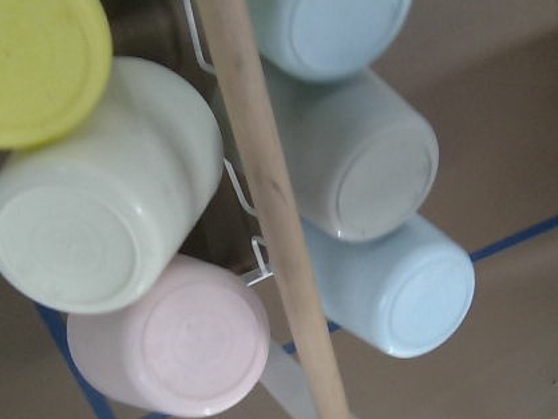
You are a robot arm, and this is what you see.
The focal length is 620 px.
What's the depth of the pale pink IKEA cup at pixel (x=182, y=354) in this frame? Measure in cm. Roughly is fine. 22
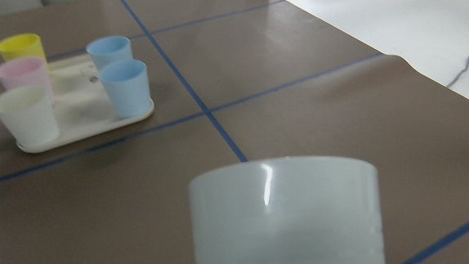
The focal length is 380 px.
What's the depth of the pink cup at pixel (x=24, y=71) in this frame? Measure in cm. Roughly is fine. 67
